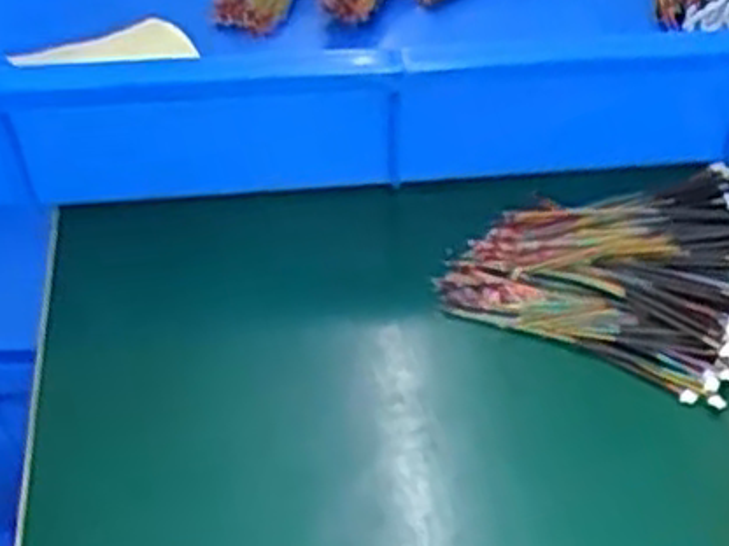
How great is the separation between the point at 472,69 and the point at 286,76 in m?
0.072

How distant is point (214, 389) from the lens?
17.03 inches

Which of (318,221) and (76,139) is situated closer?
(76,139)

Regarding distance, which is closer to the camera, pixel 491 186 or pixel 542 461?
pixel 542 461

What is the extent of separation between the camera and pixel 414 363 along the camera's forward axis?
43.8cm

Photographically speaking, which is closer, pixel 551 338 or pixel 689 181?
pixel 551 338

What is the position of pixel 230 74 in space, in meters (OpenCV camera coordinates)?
(-0.049, -0.073, 0.426)

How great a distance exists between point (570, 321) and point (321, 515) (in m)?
0.130

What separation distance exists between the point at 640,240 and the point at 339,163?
132 mm

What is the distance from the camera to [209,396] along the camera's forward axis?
0.430m

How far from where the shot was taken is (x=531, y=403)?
1.385 ft

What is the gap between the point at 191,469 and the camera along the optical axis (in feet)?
1.322

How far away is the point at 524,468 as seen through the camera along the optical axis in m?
0.405

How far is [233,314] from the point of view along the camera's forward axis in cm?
46.3

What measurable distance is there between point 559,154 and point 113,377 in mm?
213

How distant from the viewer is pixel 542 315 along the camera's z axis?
448 mm

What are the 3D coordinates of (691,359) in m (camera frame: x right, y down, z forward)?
(0.128, 0.034, 0.430)

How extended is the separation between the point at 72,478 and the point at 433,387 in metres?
0.133

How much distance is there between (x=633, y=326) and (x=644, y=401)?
0.034 m

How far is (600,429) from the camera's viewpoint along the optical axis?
415 millimetres

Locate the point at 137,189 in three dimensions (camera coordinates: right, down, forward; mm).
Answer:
(-94, -34, 482)
